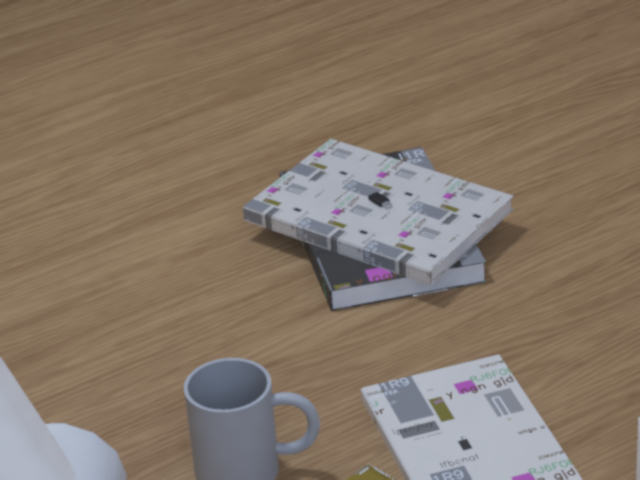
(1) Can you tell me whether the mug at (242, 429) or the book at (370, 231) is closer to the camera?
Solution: The mug is closer.
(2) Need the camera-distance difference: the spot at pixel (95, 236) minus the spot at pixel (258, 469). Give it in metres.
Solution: About 0.34 m.
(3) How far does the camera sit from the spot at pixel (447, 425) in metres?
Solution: The camera is 1.60 m from the spot at pixel (447, 425).
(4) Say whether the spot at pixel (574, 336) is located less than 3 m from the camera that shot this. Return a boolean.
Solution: true
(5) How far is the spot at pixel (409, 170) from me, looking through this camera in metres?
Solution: About 1.89 m from the camera.
